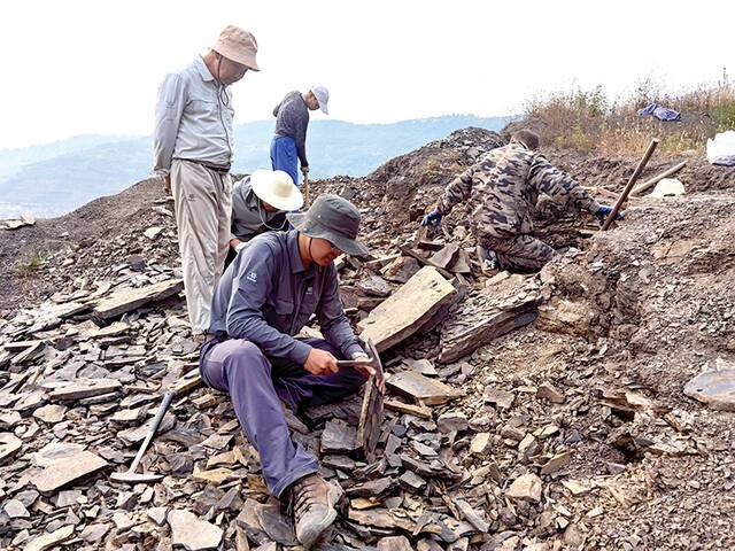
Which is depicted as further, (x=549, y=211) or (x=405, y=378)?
(x=549, y=211)

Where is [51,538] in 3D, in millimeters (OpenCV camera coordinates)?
(-1567, 1306, 2789)

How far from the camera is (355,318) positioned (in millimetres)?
5160

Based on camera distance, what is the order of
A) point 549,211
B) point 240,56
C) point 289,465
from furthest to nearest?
point 549,211 > point 240,56 > point 289,465

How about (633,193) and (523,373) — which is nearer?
(523,373)

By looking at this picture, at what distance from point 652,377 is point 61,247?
8447 mm

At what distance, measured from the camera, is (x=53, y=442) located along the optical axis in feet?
11.7

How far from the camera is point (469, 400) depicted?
4168 mm

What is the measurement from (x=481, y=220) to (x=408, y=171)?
162 inches

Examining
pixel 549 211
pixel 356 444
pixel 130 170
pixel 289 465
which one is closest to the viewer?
pixel 289 465

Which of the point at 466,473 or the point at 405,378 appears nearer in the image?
the point at 466,473

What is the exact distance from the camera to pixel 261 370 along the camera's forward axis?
300cm

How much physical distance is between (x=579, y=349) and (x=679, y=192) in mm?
3468

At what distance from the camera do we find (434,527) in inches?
118

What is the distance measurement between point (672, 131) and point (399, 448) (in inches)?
374

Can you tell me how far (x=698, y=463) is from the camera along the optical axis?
3.04 metres

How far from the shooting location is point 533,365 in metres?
4.32

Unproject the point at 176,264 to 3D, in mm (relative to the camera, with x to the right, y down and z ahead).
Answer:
(-2449, -140, 7211)

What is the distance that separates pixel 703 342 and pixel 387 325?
7.35 ft

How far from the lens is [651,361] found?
370 centimetres

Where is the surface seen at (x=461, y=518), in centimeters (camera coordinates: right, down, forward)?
(53, 137, 318)

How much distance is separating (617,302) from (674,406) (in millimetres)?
1159

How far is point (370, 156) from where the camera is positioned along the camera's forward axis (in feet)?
65.7
